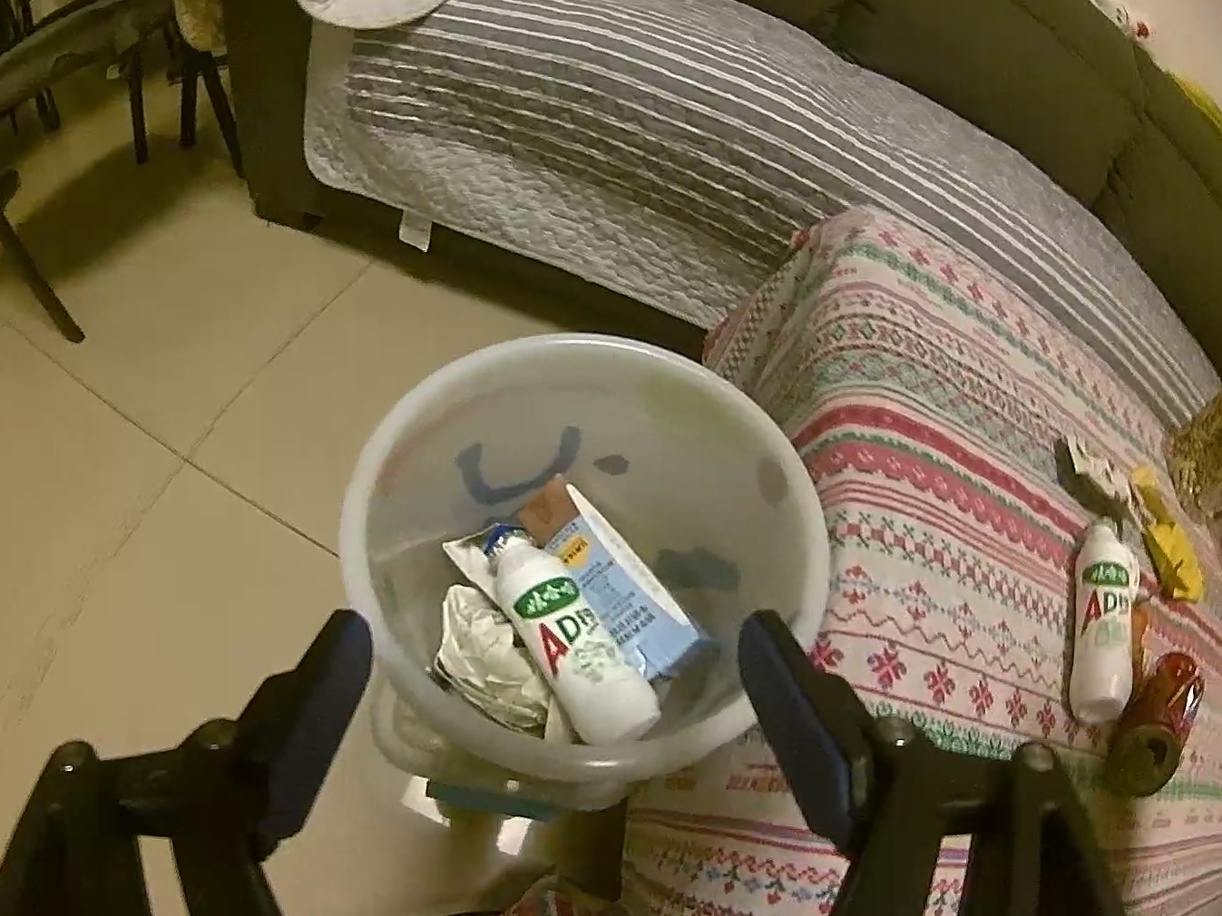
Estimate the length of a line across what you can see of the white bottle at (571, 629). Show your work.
Physical span: about 3.3 cm
Edges: (531, 654), (595, 615)
Apparent span = sqrt((595 - 531)^2 + (654 - 615)^2) = 75 px
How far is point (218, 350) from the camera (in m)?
0.59
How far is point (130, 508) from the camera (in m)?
0.47
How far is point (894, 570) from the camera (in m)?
0.19
